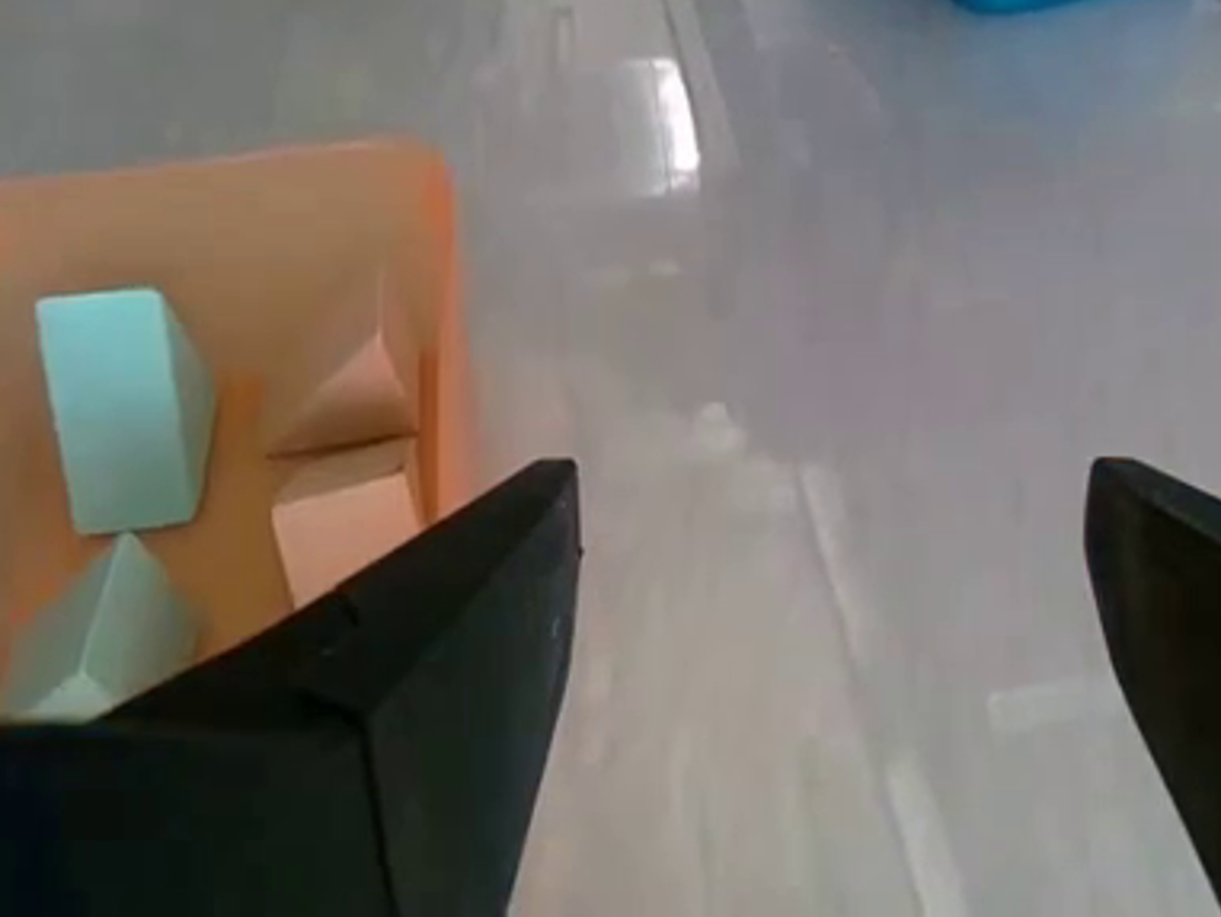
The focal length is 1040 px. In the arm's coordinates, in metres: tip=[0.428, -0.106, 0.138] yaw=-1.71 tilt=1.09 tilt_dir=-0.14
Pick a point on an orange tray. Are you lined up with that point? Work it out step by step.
Orange tray: pixel (183, 199)
Going straight down, the gripper lands at: (774, 872)
Error right in the picture ~ -0.138 m
Error up in the picture ~ 0.126 m
Picture right, in the arm's axes = (cos(yaw), sin(yaw)) = (cos(-1.71), sin(-1.71)) = (-0.139, -0.990)
Picture up, in the arm's axes = (-sin(yaw), cos(yaw)) = (0.990, -0.139)
Move = error right * picture right + error up * picture up = -0.138 * (-0.139, -0.990) + 0.126 * (0.990, -0.139) = (0.144, 0.119) m
Goal = tip + move = (0.428, -0.106) + (0.144, 0.119) = (0.572, 0.013) m
Length of the move = sqrt(0.144**2 + 0.119**2) = 0.187 m
Lined up (within 0.02 m)? 0.187 >= 0.02, so no
